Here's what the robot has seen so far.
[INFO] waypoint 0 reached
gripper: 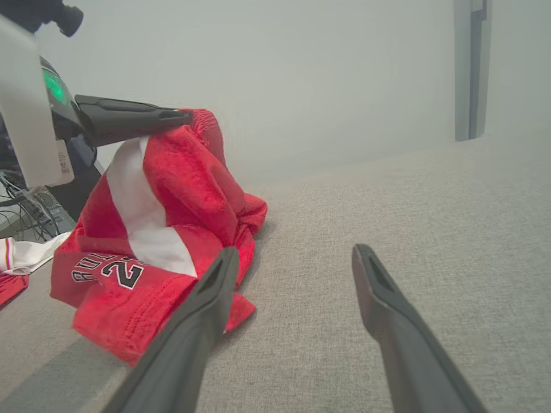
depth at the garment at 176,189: 22 centimetres
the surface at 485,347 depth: 14 centimetres
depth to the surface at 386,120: 64 centimetres
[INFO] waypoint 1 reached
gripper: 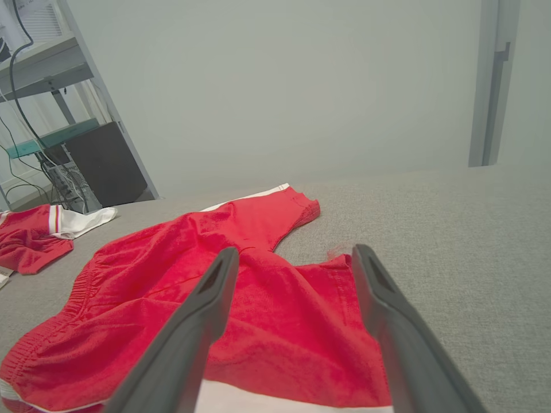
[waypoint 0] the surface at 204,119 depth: 25 centimetres
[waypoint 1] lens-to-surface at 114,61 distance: 81 centimetres
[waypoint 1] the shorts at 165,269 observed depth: 32 centimetres
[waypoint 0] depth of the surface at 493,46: 52 centimetres
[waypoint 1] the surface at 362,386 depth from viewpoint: 15 centimetres
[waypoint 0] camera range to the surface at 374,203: 29 centimetres
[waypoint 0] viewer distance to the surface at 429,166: 33 centimetres
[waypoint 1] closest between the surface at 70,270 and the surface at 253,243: The surface at 253,243
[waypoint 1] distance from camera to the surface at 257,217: 37 centimetres
